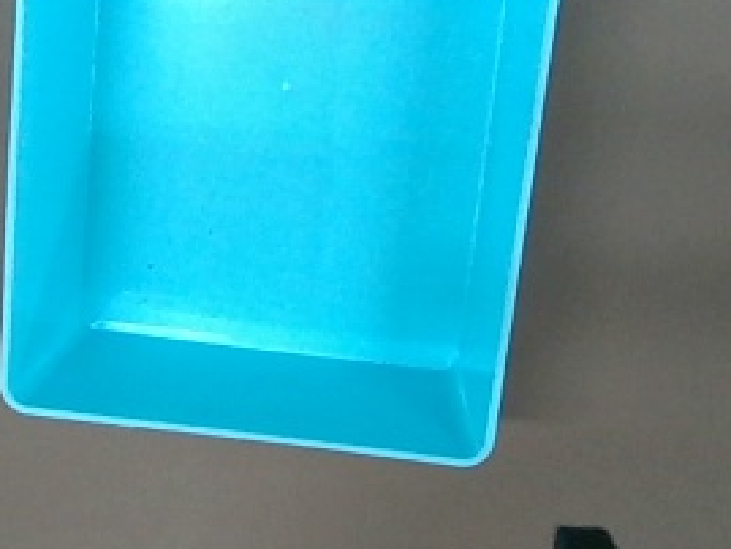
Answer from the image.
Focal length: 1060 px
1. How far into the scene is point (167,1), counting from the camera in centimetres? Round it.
Its depth is about 55 centimetres.
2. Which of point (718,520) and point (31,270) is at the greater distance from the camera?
Point (718,520) lies farther out.
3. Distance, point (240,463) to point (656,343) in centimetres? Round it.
Best guess: 25 centimetres.
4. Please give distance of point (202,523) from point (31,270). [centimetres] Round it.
That's roughly 20 centimetres.
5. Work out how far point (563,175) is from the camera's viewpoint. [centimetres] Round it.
I'd estimate 58 centimetres.
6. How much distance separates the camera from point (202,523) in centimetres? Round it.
64 centimetres from the camera.
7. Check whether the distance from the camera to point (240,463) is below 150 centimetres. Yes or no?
Yes.
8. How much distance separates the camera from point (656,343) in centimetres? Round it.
Roughly 61 centimetres.
